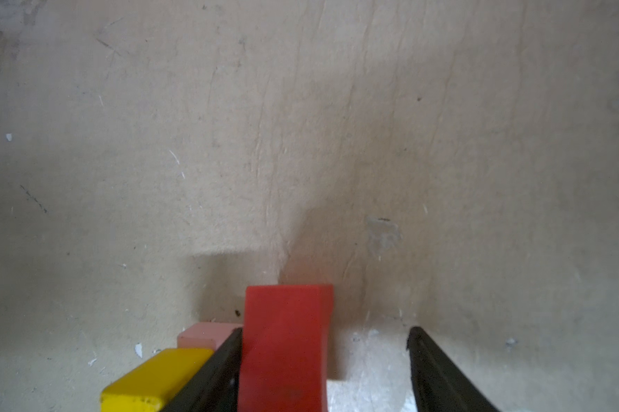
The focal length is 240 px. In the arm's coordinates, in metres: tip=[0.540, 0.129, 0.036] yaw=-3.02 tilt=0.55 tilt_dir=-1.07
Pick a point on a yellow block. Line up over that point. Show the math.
Yellow block: at (156, 383)
Where the gripper would land: (324, 342)
Gap right in the picture ≈ -0.062 m
Gap up in the picture ≈ -0.013 m
Picture right, in the arm's axes = (cos(yaw), sin(yaw)) = (cos(-3.02), sin(-3.02)) = (-0.993, -0.121)
Picture up, in the arm's axes = (-sin(yaw), cos(yaw)) = (0.121, -0.993)
Move = gap right × picture right + gap up × picture up = -0.062 × (-0.993, -0.121) + (-0.013) × (0.121, -0.993) = (0.060, 0.020) m
Target = tip + move = (0.540, 0.129) + (0.060, 0.020) = (0.600, 0.149) m
Length of the move = √(0.060² + 0.020²) = 0.063 m
Lined up already (within 0.02 m)? 0.063 ≥ 0.02, so no
